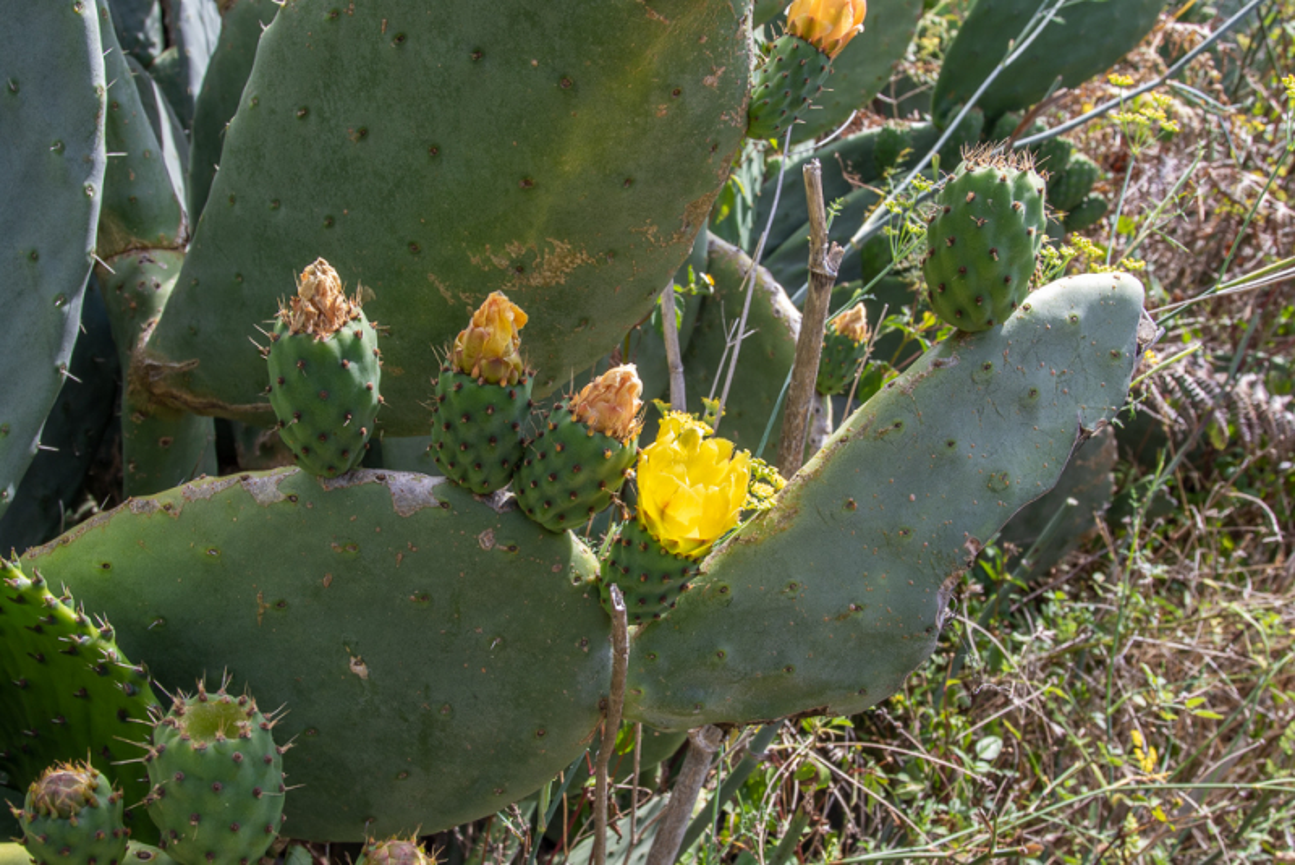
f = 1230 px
<question>What is the depth value of the small green cactus segment @ (x=360, y=634)?</question>
<answer>50.5 centimetres</answer>
<question>Along the viewing direction, how far away is the yellow cactus flower @ (x=690, y=486)?</question>
<answer>46.3 centimetres</answer>
<question>the bare woody stick @ (x=808, y=324) further from lens than the cactus bud @ (x=491, y=342)</question>
<answer>Yes</answer>
<question>Report the point-to-point distance between the cactus bud @ (x=491, y=342) and the small green cactus segment @ (x=360, y=634).</question>
<answer>13.9 centimetres</answer>
<question>I need the actual distance from the small cactus fruit @ (x=324, y=374) to the bare woody stick @ (x=808, y=324), not the on-screen one.</question>
<answer>24.7 centimetres</answer>
<question>How far does the camera sit from the small cactus fruit @ (x=324, y=374)?</question>
<answer>45.8 centimetres</answer>
<question>Checking: how far is the point at (x=242, y=178) from my camera right now?</question>
<answer>59.8 centimetres</answer>
<question>Is the separation between the point at (x=538, y=41) and the camera under 70 centimetres?</question>
<answer>Yes</answer>
